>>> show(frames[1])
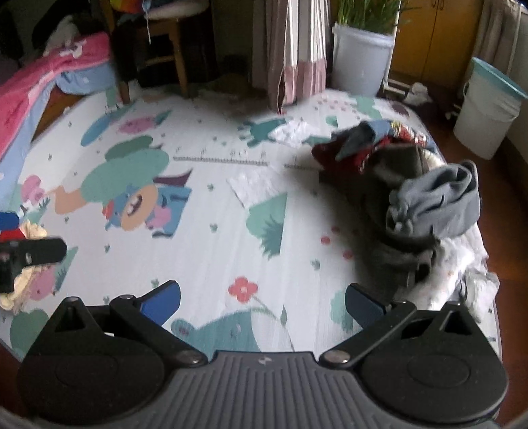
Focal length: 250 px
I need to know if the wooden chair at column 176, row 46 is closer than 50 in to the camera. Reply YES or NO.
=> YES.
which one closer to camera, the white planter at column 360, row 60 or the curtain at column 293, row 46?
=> curtain
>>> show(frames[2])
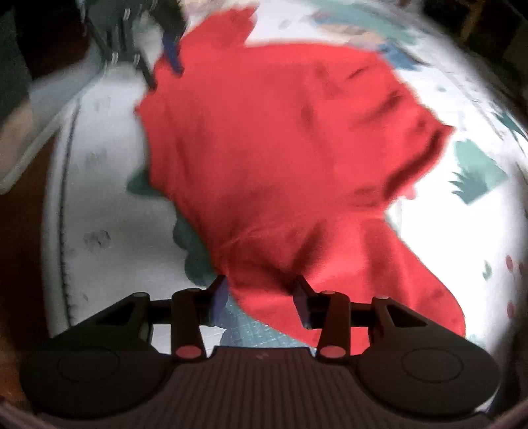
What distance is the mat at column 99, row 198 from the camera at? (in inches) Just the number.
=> 7.7
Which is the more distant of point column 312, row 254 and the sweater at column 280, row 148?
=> sweater at column 280, row 148
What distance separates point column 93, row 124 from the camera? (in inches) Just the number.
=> 9.2
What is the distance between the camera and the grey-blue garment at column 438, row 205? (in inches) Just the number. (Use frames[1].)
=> 17.3
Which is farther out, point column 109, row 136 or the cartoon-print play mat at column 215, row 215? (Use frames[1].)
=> point column 109, row 136
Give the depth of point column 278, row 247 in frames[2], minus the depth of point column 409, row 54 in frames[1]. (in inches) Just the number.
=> -38.2
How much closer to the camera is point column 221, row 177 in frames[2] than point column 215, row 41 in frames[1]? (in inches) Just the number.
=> 41.0
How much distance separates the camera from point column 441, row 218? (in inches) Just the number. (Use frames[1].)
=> 16.9
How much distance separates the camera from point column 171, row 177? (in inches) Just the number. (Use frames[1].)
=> 29.1
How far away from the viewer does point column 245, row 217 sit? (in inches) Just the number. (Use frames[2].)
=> 7.3
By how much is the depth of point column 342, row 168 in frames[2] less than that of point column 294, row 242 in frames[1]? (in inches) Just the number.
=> 14.8
